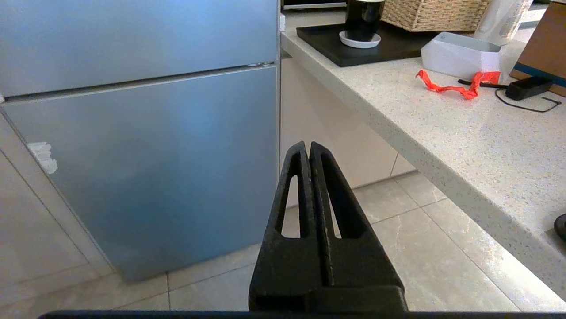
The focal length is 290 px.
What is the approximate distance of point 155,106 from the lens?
66.8 cm

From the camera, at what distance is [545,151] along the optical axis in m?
0.377

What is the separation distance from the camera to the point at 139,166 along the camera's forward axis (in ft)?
2.458

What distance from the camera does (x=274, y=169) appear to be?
951mm

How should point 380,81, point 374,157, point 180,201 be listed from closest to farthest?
1. point 380,81
2. point 180,201
3. point 374,157

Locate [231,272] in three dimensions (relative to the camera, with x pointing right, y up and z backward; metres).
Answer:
(-0.205, -0.429, -1.097)

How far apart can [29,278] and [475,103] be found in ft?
4.426

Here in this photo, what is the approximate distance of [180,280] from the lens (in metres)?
1.071

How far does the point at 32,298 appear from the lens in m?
1.006

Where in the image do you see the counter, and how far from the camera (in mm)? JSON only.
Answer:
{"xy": [464, 141], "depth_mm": 392}

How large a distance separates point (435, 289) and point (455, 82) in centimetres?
88.0

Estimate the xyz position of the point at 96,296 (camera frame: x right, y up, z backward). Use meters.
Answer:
(-0.681, -0.491, -1.024)

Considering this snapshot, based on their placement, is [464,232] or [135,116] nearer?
[135,116]

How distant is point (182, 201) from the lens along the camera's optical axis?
2.903 ft

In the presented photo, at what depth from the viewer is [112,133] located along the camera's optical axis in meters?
0.669

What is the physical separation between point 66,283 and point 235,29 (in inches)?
42.20

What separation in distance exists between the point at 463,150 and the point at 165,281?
3.538 feet

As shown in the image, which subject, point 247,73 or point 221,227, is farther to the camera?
point 221,227
